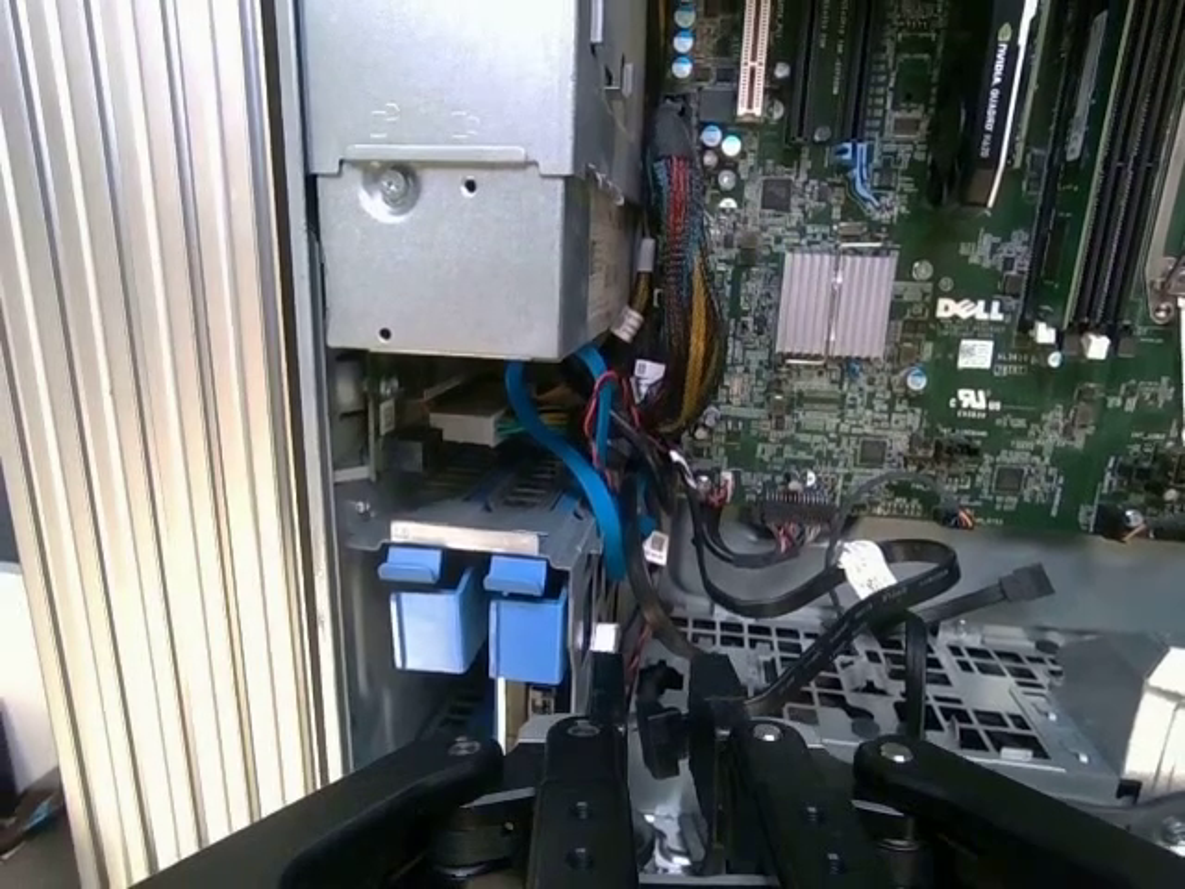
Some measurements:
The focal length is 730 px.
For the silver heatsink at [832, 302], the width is 4.3 centimeters.
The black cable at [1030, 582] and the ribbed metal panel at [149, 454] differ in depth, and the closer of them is the black cable.
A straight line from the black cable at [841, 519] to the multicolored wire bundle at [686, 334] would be 12.7 centimeters long.
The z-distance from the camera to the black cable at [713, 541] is 33.6 centimeters.
